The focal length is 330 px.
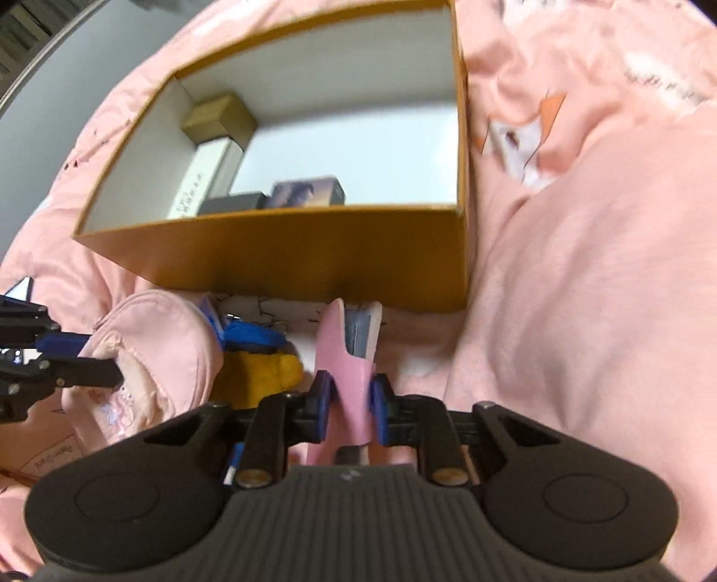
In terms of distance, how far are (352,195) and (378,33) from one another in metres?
0.151

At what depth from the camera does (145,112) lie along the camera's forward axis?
0.767 ft

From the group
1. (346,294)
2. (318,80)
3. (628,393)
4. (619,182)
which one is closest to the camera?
(628,393)

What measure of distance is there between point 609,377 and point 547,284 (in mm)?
65

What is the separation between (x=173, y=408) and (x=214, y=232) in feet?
0.287

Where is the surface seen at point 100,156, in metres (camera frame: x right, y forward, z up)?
(-0.403, 0.378, 0.228)

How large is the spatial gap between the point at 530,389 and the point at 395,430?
89 millimetres

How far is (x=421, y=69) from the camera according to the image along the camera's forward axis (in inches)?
9.76

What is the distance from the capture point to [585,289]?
124 mm

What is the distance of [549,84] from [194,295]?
0.369m

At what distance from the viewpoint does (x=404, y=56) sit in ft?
0.778

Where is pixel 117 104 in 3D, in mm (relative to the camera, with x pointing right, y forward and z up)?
(-452, 432, 373)

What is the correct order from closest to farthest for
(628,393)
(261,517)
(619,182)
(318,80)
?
(261,517) → (628,393) → (619,182) → (318,80)

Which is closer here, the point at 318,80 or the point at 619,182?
the point at 619,182

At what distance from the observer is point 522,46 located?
0.219 m

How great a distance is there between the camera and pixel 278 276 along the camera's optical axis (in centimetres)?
20.3

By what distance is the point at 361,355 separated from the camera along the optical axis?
0.141 metres

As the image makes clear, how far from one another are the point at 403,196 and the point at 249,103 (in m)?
0.215

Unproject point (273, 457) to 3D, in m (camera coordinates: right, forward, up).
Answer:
(-0.017, 0.063, -0.033)

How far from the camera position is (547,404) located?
128 mm

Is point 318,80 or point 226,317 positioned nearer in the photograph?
point 226,317

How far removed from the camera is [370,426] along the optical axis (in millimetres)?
129

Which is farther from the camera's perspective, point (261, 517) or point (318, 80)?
point (318, 80)
